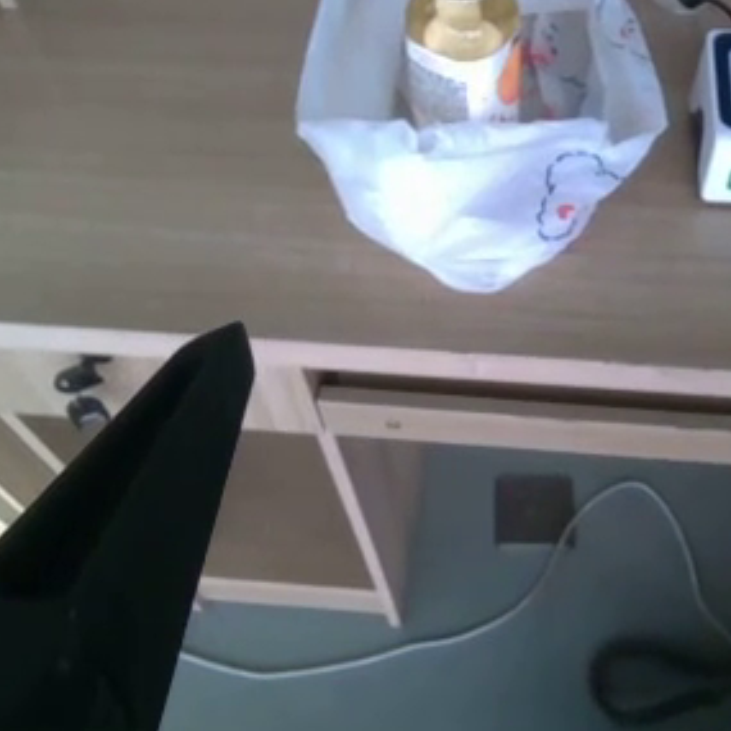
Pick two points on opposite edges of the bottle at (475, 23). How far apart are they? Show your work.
True size ≈ 6.5 cm
Edge pixels: (406, 23), (516, 23)
Size in pixels = 516 − 406 = 110 px
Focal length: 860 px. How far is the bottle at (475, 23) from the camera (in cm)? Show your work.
Distance = focal length × true size ÷ size in pixels = 860 × 6.5 ÷ 110 = 50.8 cm
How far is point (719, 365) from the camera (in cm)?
53.1
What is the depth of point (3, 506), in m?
0.806
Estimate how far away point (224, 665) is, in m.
1.141
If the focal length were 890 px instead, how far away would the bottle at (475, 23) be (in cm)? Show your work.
Distance = focal length × true size ÷ size in pixels = 890 × 6.5 ÷ 110 = 52.6 cm
